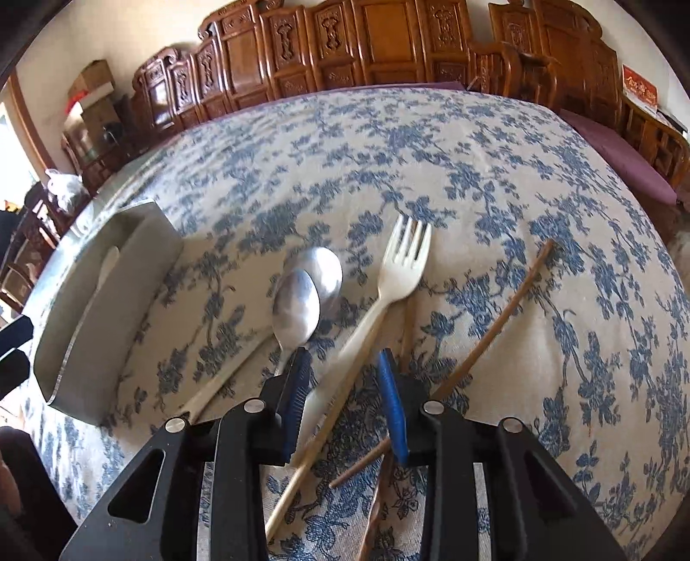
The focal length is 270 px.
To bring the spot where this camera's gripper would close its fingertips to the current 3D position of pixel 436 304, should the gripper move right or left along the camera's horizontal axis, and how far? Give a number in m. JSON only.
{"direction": "right", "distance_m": 0.051}

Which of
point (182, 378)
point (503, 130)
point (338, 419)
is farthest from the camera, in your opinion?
point (503, 130)

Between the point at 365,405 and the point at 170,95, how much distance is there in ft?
6.150

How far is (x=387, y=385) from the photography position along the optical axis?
0.313 feet

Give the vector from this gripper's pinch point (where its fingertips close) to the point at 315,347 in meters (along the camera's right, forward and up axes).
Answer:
(-0.016, 0.012, 0.006)

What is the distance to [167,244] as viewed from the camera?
20.2cm

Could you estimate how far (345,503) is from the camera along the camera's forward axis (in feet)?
0.303

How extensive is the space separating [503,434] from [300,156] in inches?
12.24

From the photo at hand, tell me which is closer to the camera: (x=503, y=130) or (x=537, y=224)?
(x=537, y=224)

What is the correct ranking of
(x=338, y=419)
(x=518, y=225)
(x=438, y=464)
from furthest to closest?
(x=518, y=225)
(x=338, y=419)
(x=438, y=464)

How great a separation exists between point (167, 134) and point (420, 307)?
190.1 centimetres

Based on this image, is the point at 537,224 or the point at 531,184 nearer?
the point at 537,224

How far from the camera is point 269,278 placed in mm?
177

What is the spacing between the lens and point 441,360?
0.409 feet

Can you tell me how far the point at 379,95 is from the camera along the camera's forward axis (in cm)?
40.3

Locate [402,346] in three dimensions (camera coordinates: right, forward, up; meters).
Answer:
(0.030, 0.133, -0.029)

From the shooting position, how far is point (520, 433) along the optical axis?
58 millimetres

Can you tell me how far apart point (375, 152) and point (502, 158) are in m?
0.140

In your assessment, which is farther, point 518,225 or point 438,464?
point 518,225

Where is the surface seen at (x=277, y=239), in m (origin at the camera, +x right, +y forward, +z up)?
(-0.051, 0.199, 0.040)

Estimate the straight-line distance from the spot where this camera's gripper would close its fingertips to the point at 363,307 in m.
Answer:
0.036

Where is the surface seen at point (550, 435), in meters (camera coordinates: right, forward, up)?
(0.103, 0.087, -0.071)

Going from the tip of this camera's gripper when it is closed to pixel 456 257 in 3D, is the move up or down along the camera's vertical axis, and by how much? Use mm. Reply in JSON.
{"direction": "up", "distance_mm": 58}

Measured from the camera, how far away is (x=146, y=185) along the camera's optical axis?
1.272ft

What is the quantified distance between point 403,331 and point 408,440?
0.075 meters

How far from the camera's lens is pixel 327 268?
14.7 cm

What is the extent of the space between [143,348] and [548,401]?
0.272m
